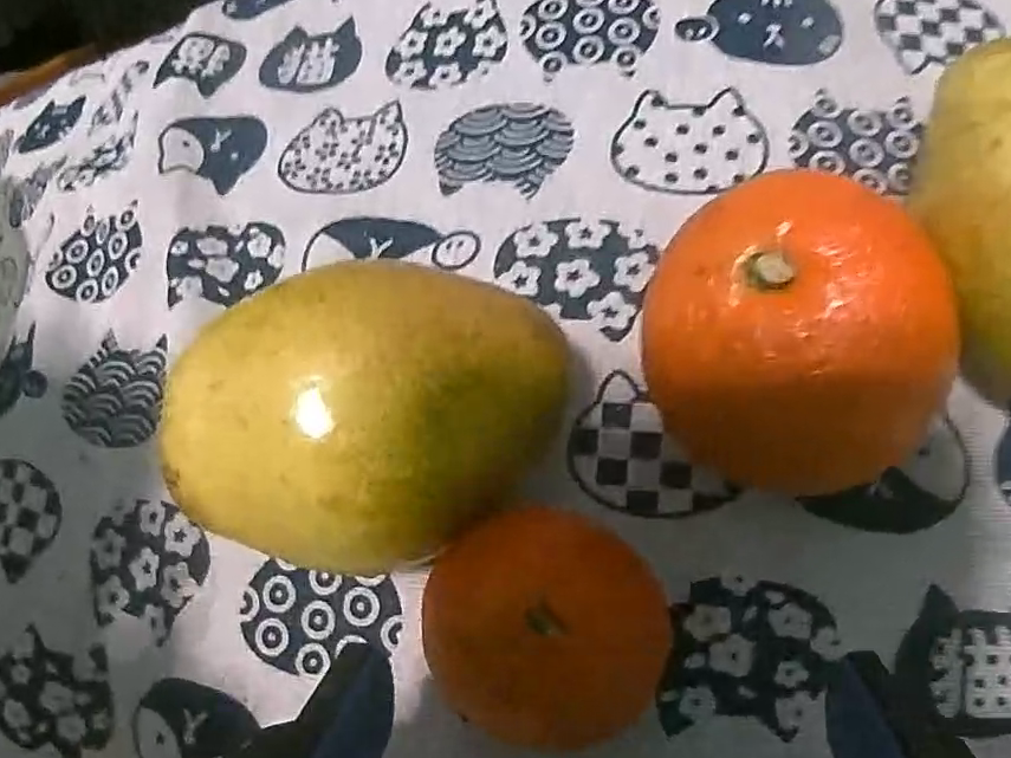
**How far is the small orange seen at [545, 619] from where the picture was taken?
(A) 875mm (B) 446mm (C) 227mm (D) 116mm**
D

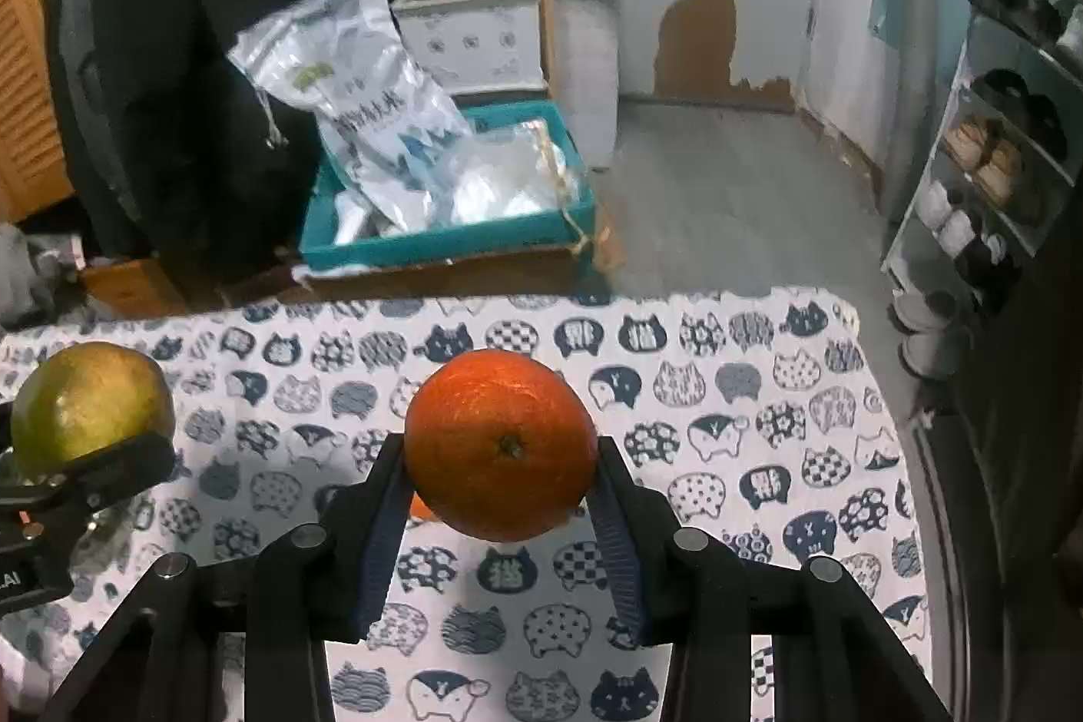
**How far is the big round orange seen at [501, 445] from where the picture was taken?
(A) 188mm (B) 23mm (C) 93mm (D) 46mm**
C

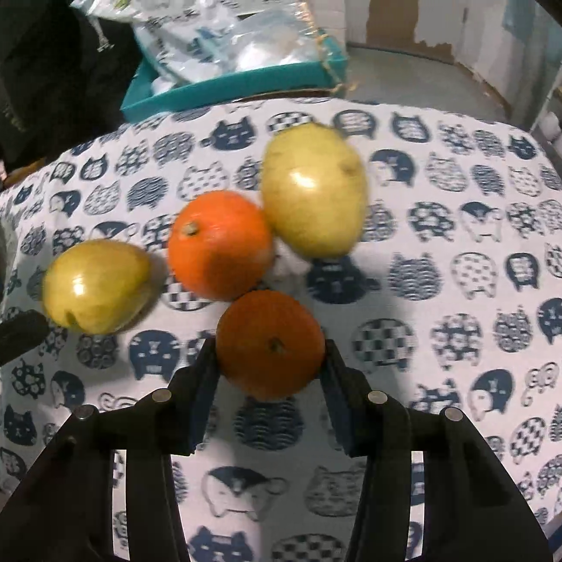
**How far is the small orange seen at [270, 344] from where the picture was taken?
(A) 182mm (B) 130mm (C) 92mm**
C

